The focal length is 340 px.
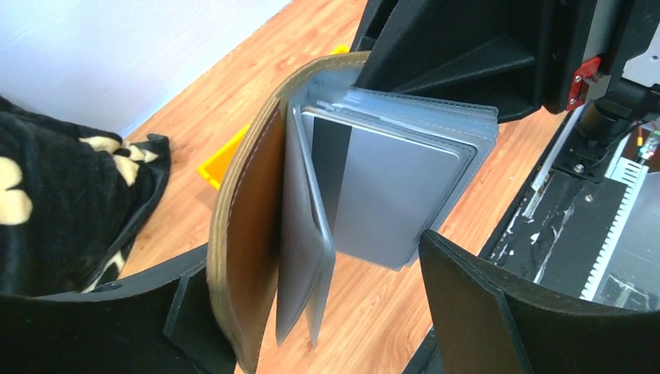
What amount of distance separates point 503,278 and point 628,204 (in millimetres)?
557

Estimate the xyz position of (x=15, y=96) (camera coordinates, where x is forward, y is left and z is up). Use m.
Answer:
(0.554, 0.533, 0.157)

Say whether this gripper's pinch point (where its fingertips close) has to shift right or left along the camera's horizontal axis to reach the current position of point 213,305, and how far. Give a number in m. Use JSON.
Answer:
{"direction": "left", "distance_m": 0.033}

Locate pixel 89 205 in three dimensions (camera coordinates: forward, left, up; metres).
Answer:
(0.505, 0.374, -0.022)

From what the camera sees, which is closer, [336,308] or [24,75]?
[336,308]

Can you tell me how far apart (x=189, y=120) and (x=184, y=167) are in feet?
0.412

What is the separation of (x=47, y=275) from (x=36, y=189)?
11.8 cm

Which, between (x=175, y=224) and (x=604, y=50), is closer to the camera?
(x=604, y=50)

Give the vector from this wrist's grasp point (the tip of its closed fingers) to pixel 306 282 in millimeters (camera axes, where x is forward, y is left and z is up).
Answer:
(-49, 8, -9)

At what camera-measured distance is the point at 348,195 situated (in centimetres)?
13.2

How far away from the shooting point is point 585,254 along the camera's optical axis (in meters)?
0.464

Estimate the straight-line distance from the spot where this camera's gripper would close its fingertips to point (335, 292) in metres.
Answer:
0.365

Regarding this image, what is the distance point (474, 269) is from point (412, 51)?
68 mm

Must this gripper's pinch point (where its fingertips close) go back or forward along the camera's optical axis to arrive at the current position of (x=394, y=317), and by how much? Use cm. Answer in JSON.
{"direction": "forward", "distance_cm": 31.3}

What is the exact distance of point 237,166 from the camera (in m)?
0.087

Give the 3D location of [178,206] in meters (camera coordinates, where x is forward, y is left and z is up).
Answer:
(0.608, 0.286, -0.028)

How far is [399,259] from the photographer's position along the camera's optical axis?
164 mm

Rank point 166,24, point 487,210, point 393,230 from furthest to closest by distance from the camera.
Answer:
point 166,24 → point 487,210 → point 393,230

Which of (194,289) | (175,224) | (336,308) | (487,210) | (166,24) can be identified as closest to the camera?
(194,289)

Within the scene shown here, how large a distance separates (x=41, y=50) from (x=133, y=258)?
0.377 meters

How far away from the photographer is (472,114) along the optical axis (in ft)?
0.368

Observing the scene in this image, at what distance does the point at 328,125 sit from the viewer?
10.7cm

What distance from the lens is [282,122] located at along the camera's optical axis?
0.103 meters

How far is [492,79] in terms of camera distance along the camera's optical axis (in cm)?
11.8

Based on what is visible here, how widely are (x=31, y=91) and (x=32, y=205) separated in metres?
0.257

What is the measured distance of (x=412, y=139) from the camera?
0.350 feet

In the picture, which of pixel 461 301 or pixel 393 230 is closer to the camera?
pixel 461 301
